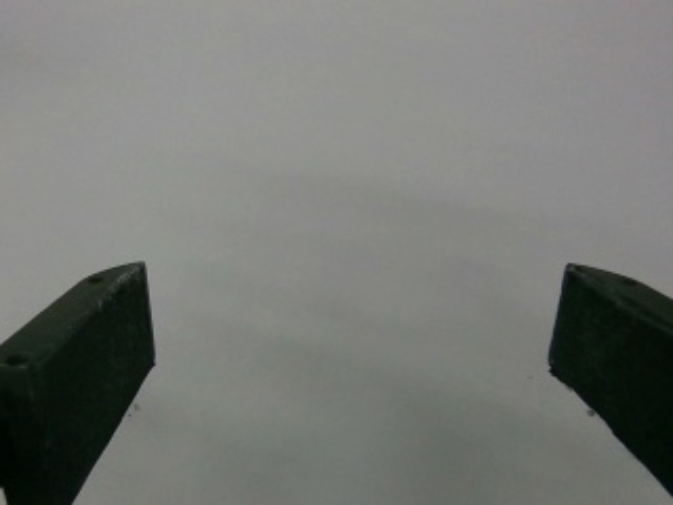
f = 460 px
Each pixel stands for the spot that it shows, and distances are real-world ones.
### How far off is point (x=299, y=453) from point (x=240, y=171)?
4.1 inches

### What distance separates point (x=62, y=26) from the camera?
8.8 inches

### Find which of point (x=533, y=243) and point (x=520, y=482) lies farther from the camera.
point (x=533, y=243)

